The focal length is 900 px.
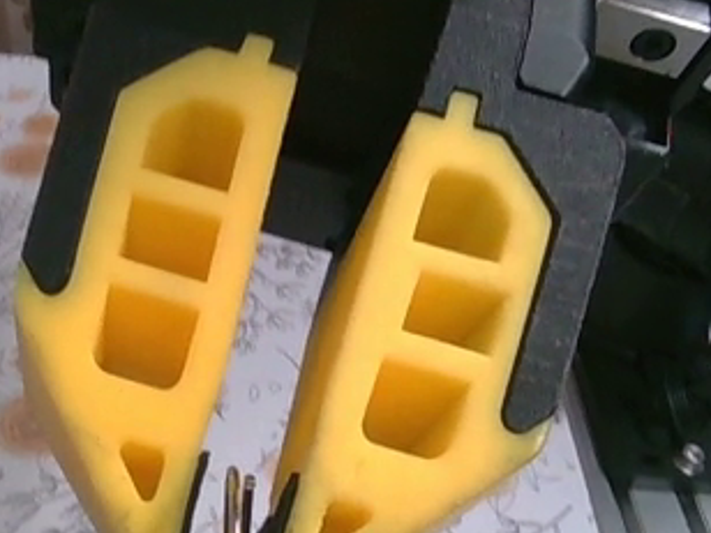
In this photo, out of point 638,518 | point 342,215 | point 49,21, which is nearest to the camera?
point 49,21

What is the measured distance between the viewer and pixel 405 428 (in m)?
0.11

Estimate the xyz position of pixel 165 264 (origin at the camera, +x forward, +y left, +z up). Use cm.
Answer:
(10.8, 2.3, 0.0)

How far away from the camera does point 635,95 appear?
0.471ft

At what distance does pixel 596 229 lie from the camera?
112 millimetres

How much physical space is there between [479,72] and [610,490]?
35.5cm

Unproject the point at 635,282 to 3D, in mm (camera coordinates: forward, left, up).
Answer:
(450, -131, -8)

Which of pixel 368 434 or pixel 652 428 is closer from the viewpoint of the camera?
pixel 368 434

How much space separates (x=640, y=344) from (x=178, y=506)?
1.329ft

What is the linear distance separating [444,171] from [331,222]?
53 millimetres

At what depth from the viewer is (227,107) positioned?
10.6cm

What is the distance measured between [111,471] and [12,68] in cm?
60.7

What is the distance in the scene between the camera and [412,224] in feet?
0.35

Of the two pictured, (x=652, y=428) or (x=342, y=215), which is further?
(x=652, y=428)

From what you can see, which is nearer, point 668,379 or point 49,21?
point 49,21

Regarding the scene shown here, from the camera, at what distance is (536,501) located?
16.32 inches

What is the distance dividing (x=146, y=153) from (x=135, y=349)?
2.3cm

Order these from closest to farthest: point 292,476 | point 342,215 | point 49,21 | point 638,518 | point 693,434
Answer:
point 292,476
point 49,21
point 342,215
point 638,518
point 693,434

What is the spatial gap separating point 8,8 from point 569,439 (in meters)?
0.53

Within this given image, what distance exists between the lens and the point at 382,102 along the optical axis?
13.8cm

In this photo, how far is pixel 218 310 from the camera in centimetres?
10.1

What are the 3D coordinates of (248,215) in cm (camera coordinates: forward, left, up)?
(10.4, 1.3, 0.6)

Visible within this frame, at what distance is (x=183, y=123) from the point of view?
10.7cm
